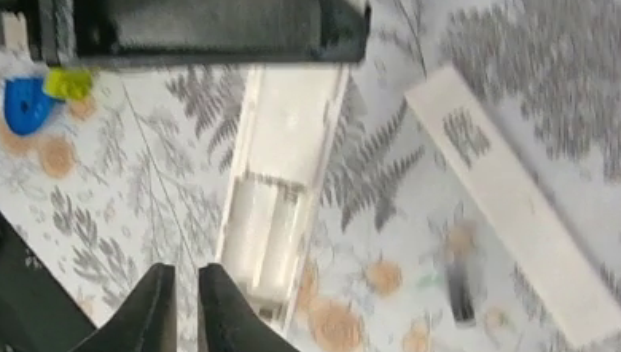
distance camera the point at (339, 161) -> 0.389 meters
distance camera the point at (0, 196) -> 0.457 meters
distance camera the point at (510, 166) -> 0.363 meters
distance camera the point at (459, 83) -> 0.370 meters
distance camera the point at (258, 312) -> 0.226 meters
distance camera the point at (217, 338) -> 0.100 meters
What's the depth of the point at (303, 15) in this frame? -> 0.190 meters
